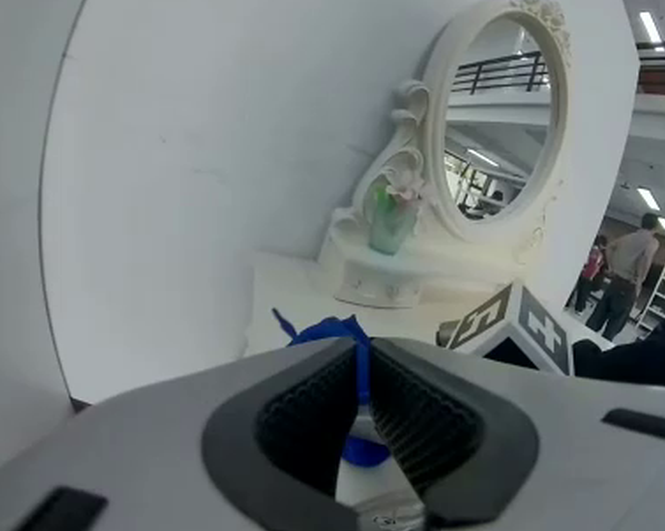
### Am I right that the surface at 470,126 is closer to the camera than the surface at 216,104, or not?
no

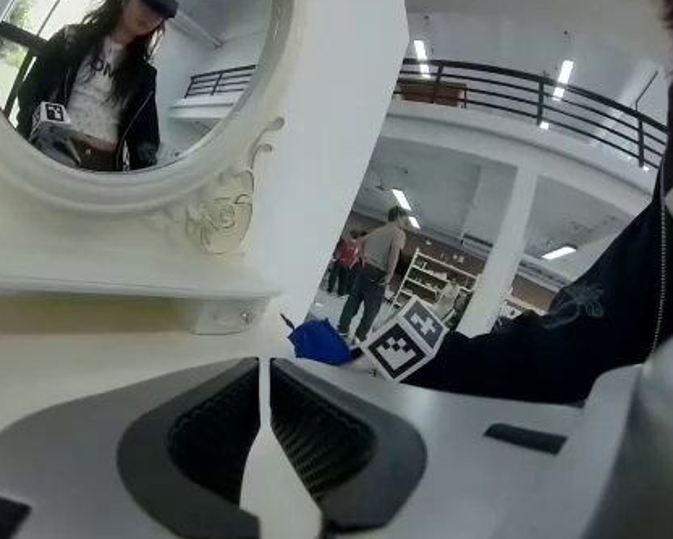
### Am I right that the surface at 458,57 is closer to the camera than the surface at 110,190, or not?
no

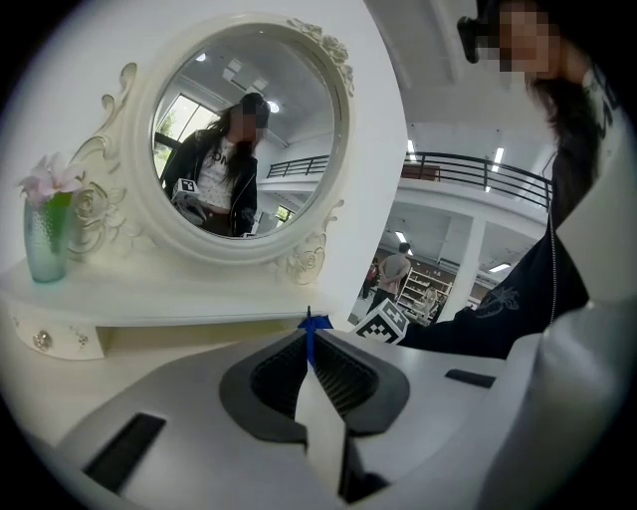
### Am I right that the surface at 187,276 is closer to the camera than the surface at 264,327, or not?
yes

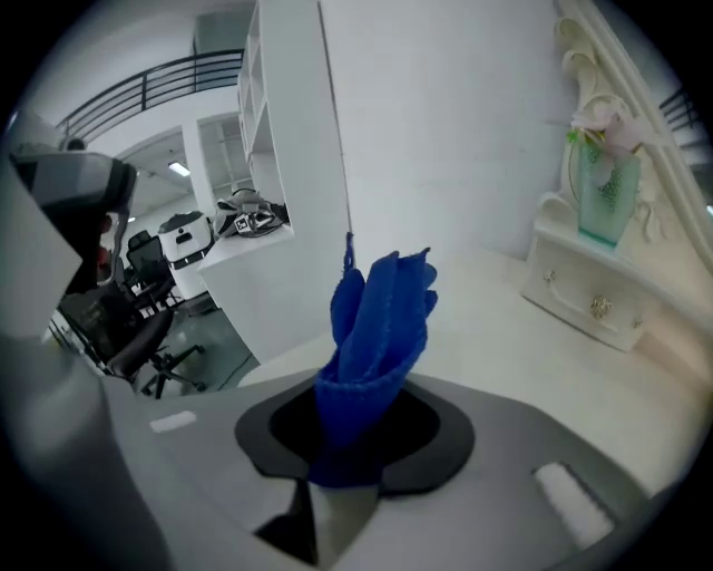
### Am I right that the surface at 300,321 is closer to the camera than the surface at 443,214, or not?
no

